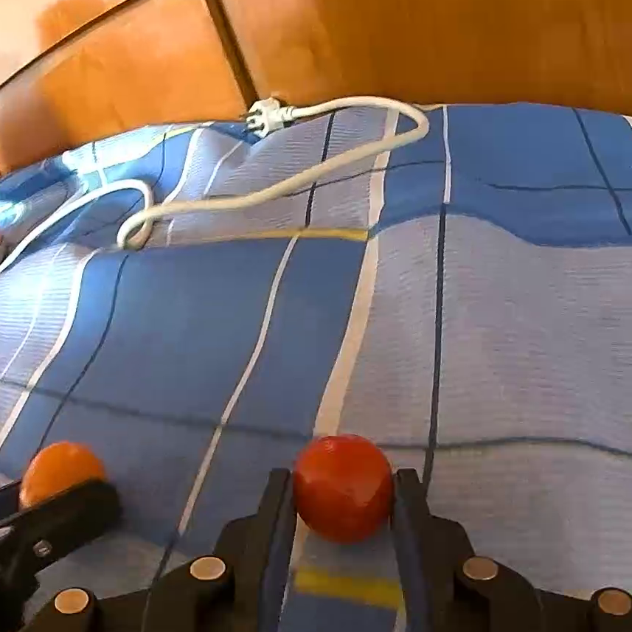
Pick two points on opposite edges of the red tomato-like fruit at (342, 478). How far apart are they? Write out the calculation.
Physical span ≈ 2.9 cm
Endpoints: (342, 435), (342, 542)
Apparent span = 542 - 435 = 107 px
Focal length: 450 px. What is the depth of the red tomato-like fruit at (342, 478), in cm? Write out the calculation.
Depth = focal length · physical span / apparent span = 450 · 2.9 / 107 = 12.2 cm
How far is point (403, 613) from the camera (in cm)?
10.8
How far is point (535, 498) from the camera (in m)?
0.12
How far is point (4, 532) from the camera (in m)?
0.09
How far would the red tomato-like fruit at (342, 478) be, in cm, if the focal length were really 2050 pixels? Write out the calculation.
Depth = focal length · physical span / apparent span = 2050 · 2.9 / 107 = 55.6 cm
